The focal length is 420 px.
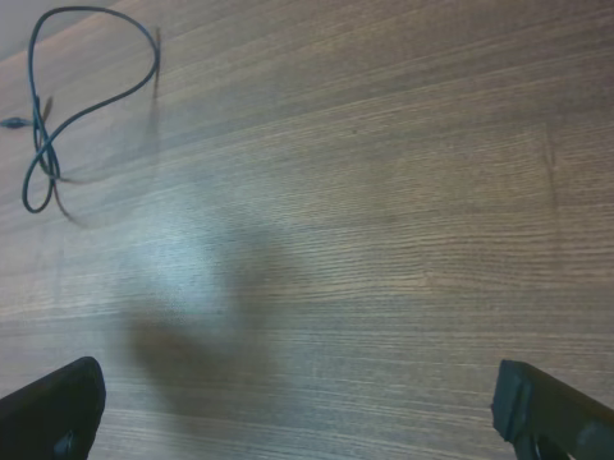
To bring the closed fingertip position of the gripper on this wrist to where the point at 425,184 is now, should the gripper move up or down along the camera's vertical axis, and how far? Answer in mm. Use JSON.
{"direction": "up", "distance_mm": 65}

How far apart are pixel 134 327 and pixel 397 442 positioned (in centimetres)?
23.3

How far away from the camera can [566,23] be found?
265 millimetres

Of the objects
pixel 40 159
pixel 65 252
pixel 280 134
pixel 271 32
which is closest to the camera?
pixel 280 134

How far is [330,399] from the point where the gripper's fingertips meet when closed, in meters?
0.188

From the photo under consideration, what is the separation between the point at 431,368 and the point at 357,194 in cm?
12.5

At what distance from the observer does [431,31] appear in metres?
0.305

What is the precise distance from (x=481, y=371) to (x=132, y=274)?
29.3 cm

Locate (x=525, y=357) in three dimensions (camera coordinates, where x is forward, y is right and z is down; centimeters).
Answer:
(22.8, 12.0, 7.0)

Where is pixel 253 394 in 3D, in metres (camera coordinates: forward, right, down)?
(0.291, -0.037, 0.116)

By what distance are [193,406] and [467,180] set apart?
25.3 cm

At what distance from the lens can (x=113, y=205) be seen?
40.8cm

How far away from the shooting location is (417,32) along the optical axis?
1.017 ft

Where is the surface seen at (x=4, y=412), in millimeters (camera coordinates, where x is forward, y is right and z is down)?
(66, -49, 29)

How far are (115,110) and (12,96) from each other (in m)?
0.228

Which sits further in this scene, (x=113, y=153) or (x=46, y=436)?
(x=113, y=153)

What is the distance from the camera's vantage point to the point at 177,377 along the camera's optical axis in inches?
12.69

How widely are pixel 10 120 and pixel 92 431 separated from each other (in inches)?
23.03

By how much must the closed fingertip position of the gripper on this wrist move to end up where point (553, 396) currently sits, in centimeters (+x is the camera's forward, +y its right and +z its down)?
(-1.8, 4.6, -0.4)

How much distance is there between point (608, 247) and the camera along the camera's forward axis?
22.4 cm

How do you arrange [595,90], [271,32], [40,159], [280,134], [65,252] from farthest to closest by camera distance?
[40,159] > [65,252] > [271,32] > [280,134] > [595,90]

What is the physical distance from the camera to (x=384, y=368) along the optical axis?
0.258 meters

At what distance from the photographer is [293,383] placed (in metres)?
0.280

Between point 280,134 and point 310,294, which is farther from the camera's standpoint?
point 280,134

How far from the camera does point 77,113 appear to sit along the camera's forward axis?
0.476m

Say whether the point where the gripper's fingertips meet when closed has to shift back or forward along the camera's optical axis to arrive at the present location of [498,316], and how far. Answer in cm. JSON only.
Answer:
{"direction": "forward", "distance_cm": 14.4}

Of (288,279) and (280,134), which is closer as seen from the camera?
(288,279)
